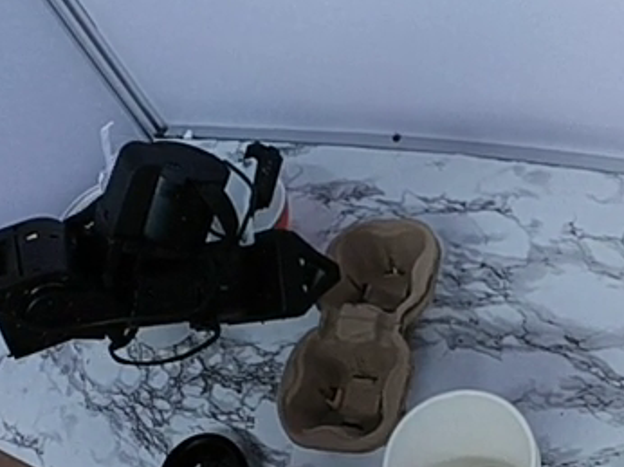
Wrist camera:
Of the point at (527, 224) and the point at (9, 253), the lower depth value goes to the point at (9, 253).
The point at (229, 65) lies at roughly 79.6 cm from the camera.
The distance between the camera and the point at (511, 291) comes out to 52.4 cm.
